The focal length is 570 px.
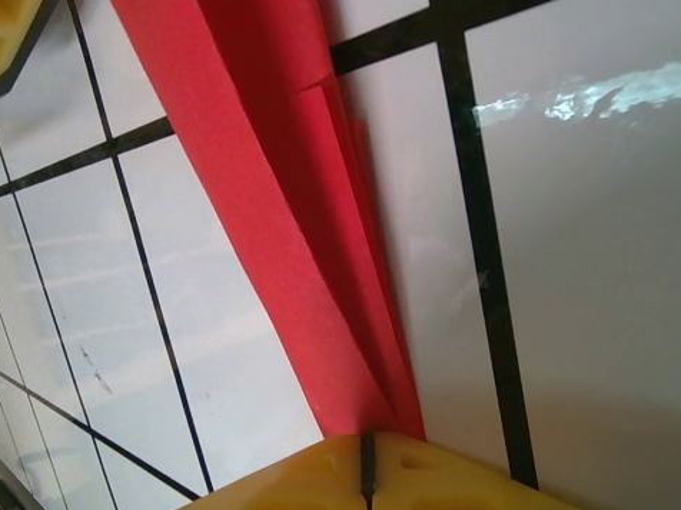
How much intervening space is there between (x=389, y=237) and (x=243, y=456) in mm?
79

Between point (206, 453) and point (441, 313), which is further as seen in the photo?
point (206, 453)

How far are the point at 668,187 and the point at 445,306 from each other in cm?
3.2

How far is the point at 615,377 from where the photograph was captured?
6.0cm

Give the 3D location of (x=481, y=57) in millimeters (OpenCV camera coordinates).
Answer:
(15, -21, 61)

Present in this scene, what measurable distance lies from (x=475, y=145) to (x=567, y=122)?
0.011 m

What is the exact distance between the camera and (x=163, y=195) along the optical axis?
0.411 ft

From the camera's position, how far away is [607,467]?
6.4 cm

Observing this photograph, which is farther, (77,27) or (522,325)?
(77,27)

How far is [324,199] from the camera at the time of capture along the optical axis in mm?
79

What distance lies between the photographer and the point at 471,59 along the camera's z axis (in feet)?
0.203

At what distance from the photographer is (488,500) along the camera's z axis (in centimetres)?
6.8

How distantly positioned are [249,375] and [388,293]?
52 mm

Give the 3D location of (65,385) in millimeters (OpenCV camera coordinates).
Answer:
(-115, 54, 238)

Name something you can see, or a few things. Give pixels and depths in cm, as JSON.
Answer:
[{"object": "paper plane", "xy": [266, 180], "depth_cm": 8.3}]

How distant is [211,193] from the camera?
0.321 ft

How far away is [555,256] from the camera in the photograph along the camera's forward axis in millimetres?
61
